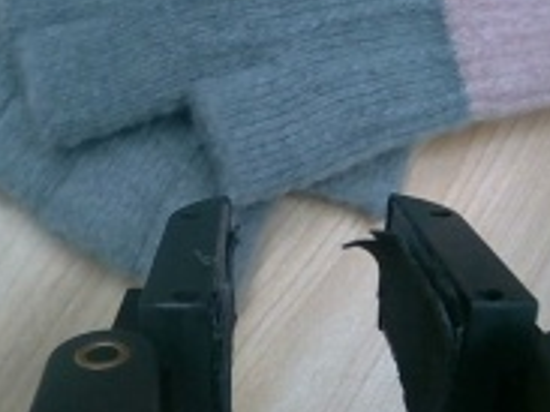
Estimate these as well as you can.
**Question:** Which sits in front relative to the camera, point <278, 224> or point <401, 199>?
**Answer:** point <401, 199>

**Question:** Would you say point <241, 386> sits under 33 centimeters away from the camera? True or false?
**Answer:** true

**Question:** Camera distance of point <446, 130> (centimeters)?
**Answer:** 16.2

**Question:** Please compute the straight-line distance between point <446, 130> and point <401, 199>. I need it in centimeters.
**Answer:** 5.8

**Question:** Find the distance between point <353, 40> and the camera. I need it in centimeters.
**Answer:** 15.9

